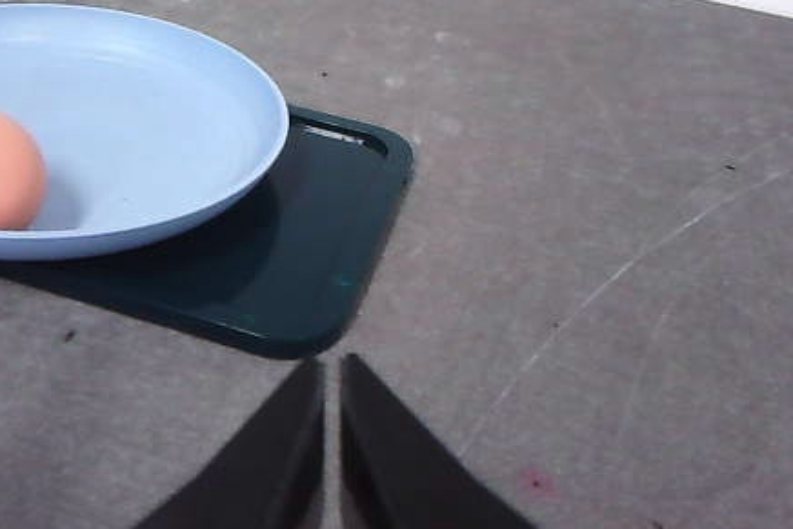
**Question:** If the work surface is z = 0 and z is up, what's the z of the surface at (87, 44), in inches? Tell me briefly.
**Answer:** Its height is 0.7 inches.

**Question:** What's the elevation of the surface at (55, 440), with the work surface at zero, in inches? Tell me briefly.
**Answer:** It's 0.0 inches up.

